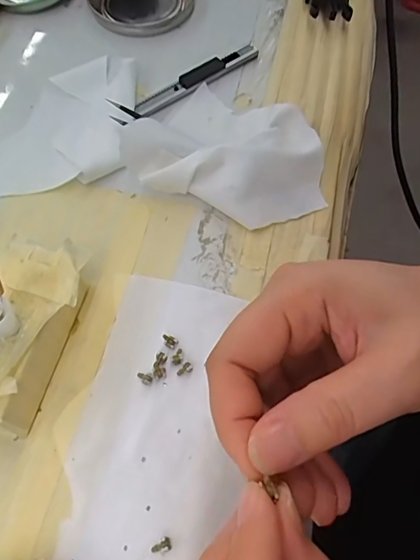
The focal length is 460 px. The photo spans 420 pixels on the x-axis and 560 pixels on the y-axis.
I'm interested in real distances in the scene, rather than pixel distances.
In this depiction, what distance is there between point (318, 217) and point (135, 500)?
6.76 inches

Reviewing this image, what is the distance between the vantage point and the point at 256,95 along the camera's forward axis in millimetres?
303

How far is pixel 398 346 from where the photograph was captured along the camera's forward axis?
0.15 m

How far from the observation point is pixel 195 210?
26.6 centimetres

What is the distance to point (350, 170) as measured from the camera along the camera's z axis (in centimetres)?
29.6

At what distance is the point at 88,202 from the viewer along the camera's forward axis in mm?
269

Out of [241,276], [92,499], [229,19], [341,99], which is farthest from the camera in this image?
[229,19]

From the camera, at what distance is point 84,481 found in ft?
0.67

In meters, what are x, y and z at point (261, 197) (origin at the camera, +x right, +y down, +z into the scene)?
(0.029, -0.046, 0.259)

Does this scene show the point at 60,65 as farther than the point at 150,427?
Yes

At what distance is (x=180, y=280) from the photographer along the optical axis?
24.7 centimetres

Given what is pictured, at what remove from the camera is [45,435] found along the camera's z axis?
0.21 metres

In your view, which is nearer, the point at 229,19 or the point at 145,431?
the point at 145,431

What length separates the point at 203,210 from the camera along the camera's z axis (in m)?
0.27

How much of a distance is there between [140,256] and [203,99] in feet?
0.40

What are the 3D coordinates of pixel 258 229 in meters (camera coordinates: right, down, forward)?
(0.027, -0.028, 0.258)

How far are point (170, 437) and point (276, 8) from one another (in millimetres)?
312

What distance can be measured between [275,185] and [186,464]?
0.15m

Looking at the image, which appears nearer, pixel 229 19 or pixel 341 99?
pixel 341 99

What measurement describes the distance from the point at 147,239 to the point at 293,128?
10.9 cm

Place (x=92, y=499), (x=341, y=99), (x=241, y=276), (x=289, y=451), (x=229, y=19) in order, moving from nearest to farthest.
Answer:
(x=289, y=451), (x=92, y=499), (x=241, y=276), (x=341, y=99), (x=229, y=19)

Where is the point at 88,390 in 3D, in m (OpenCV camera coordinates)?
(-0.057, 0.052, 0.221)

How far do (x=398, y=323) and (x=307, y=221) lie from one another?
114mm
